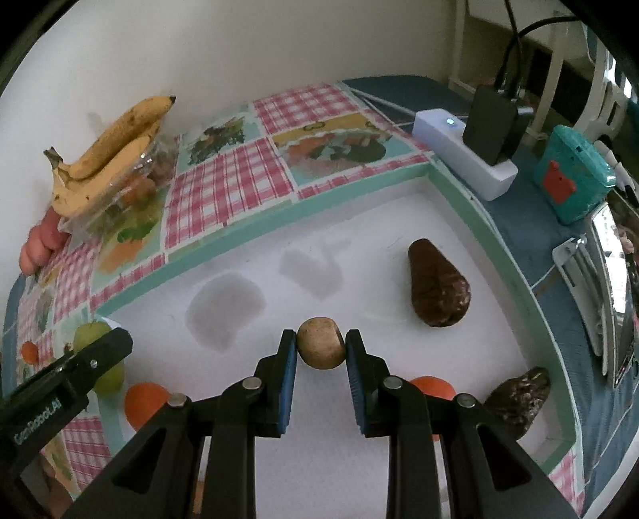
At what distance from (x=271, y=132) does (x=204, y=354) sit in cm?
24.7

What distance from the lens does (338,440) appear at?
4.51 inches

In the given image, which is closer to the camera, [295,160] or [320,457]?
[320,457]

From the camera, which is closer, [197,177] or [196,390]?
[196,390]

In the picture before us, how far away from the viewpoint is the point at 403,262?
155mm

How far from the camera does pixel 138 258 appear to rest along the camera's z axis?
18.6 cm

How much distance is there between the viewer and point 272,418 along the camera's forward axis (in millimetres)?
64

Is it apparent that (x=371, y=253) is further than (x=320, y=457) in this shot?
Yes

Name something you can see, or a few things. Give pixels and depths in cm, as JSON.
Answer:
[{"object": "dark brown pear-shaped avocado", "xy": [437, 290], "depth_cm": 11.5}, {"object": "small round brown fruit", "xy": [320, 348], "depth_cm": 10.7}]

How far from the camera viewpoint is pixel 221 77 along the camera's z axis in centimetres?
25.3

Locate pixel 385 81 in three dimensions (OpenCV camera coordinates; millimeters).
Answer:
(111, -319, 301)

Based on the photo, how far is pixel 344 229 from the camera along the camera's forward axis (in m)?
0.170

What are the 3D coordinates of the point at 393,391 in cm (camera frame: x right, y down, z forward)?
(2.4, 3.8, 7.1)

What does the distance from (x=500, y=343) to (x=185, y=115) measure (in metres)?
0.463

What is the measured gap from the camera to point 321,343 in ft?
0.353

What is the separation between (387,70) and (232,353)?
0.476 meters

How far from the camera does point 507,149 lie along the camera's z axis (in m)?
0.139

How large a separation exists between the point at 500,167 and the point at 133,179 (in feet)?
1.190
